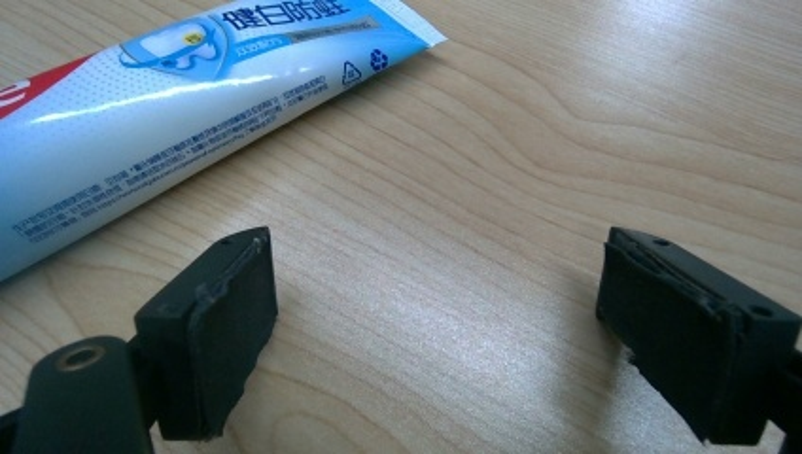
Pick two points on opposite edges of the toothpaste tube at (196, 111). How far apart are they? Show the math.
Physical size ≈ 3.9 cm
Edges: (153, 31), (221, 156)
Apparent size = √((221 - 153)² + (156 - 31)²) = 142 px
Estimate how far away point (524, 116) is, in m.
0.134
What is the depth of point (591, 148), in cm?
12.7
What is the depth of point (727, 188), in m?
0.120
